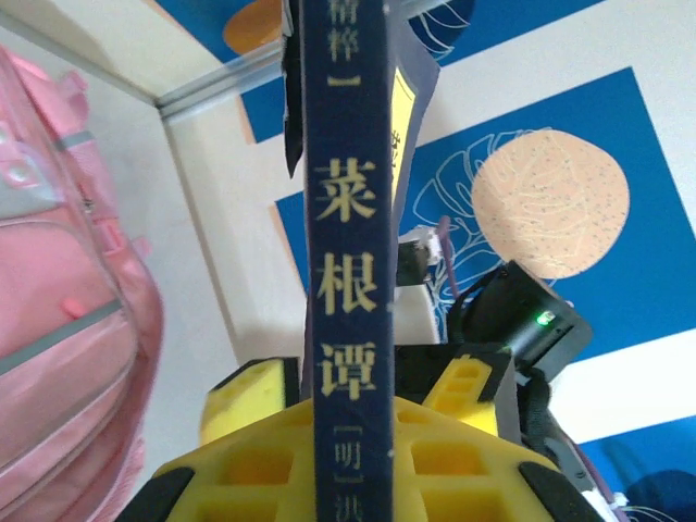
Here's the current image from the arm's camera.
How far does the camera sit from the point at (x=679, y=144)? 25.6 inches
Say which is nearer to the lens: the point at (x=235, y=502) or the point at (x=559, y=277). the point at (x=235, y=502)
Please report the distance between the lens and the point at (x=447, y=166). 28.0 inches
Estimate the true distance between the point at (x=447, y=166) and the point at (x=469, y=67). 6.5 inches
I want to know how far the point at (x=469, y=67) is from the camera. 27.6 inches
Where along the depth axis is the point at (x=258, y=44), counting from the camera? 28.2 inches
